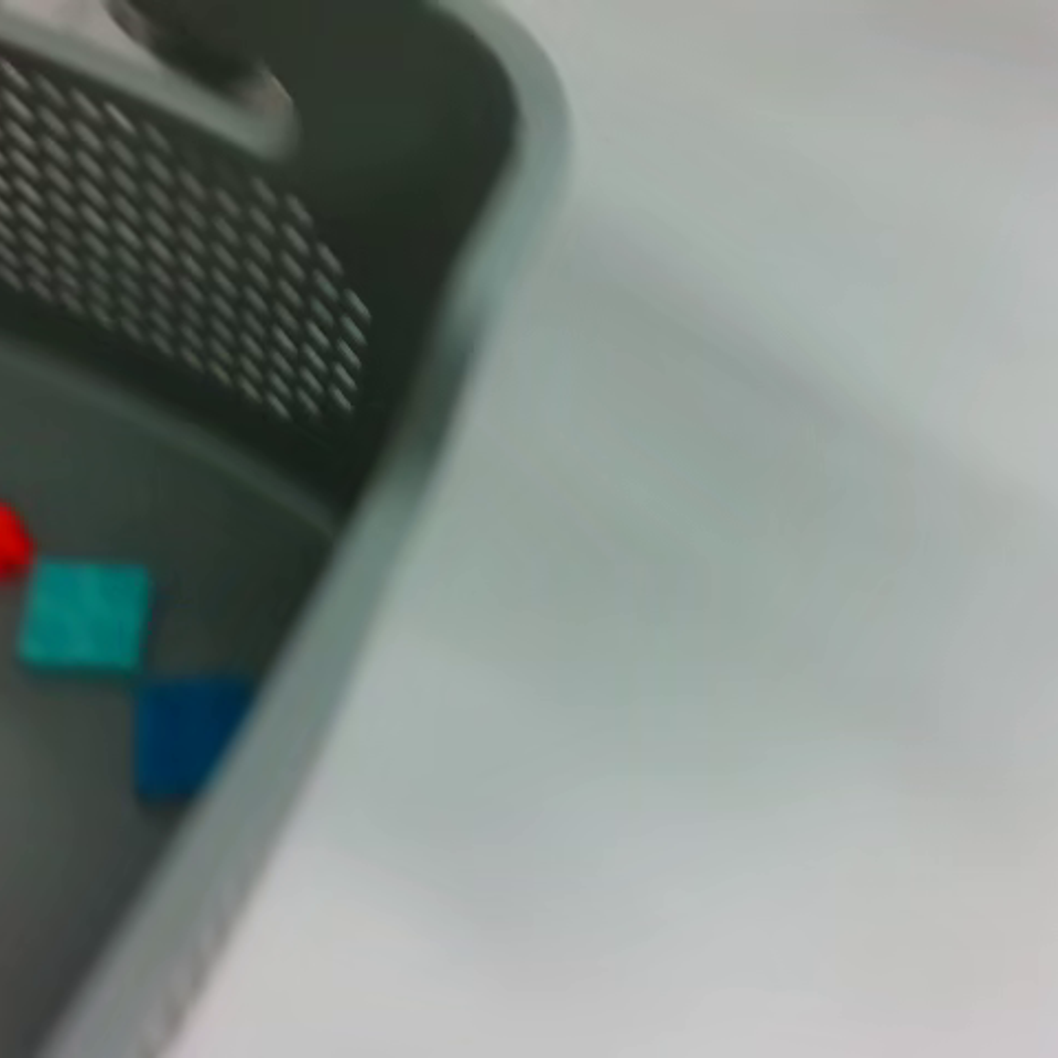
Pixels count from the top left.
> For my lab report, what is the width of the blue block at (84, 607)?
The estimated width of the blue block at (84, 607) is 3.2 cm.
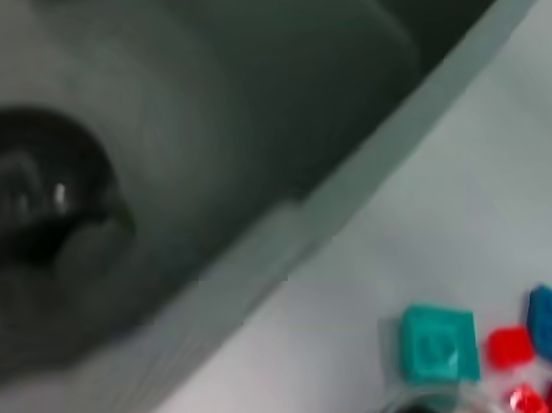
> For my lab report, what is the width of the red block at (508, 346)?
The estimated width of the red block at (508, 346) is 2.0 cm.
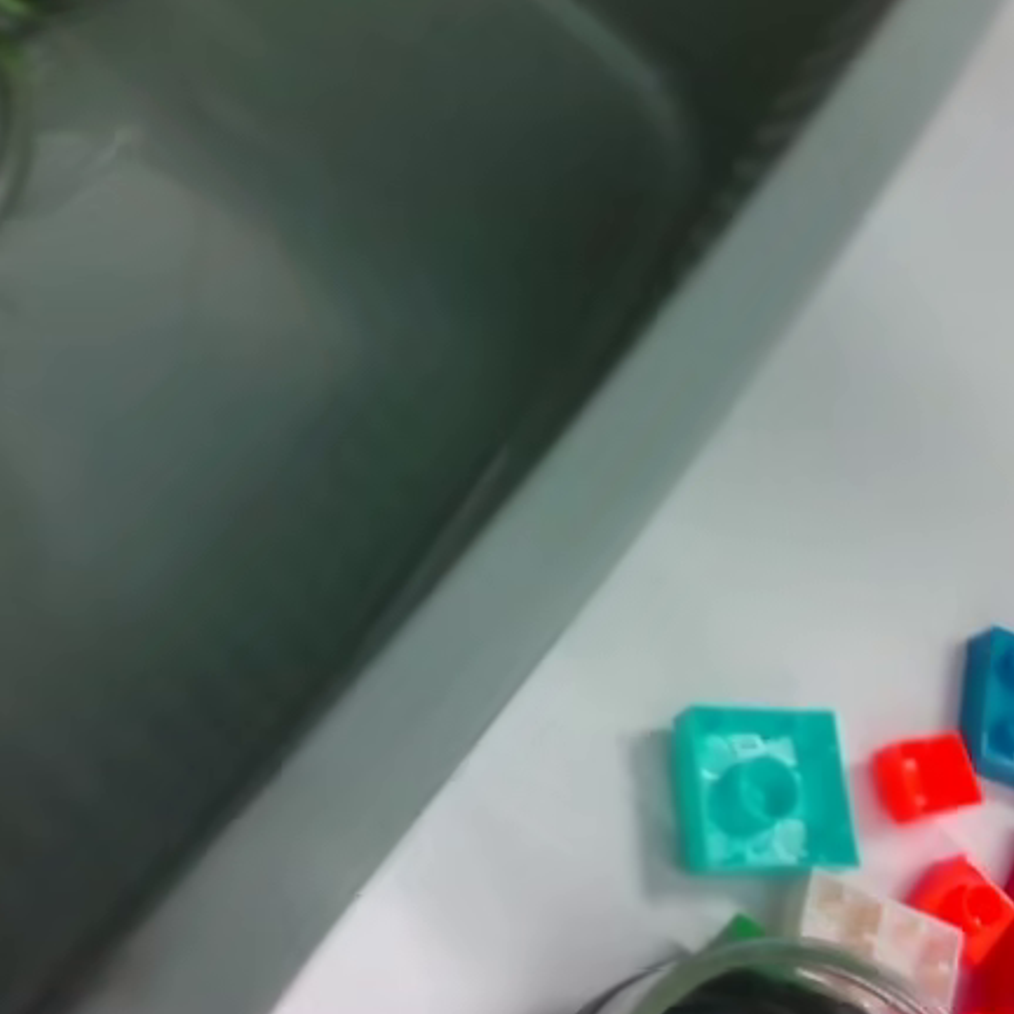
> For my lab report, what is the width of the teal block at (756, 773)?
The estimated width of the teal block at (756, 773) is 3.3 cm.
